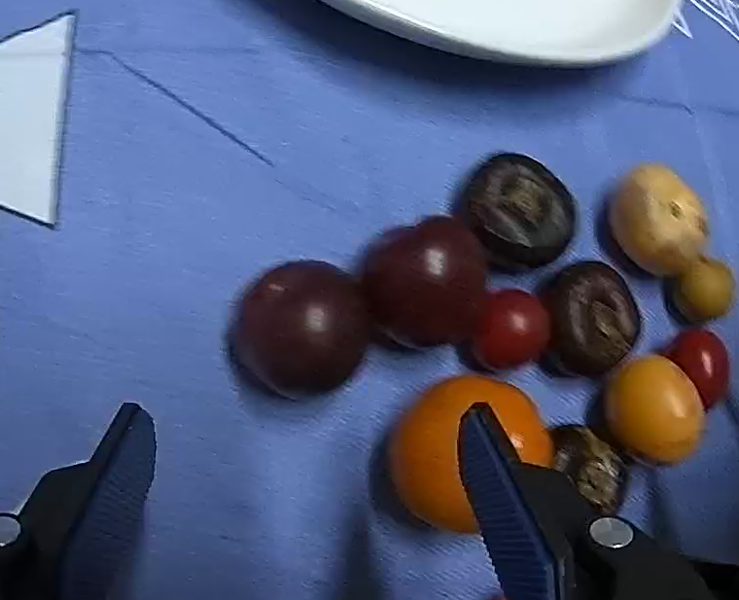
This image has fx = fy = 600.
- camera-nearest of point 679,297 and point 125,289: point 125,289
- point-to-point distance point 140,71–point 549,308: 0.167 m
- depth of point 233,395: 0.178 m
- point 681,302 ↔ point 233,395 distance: 0.177 m
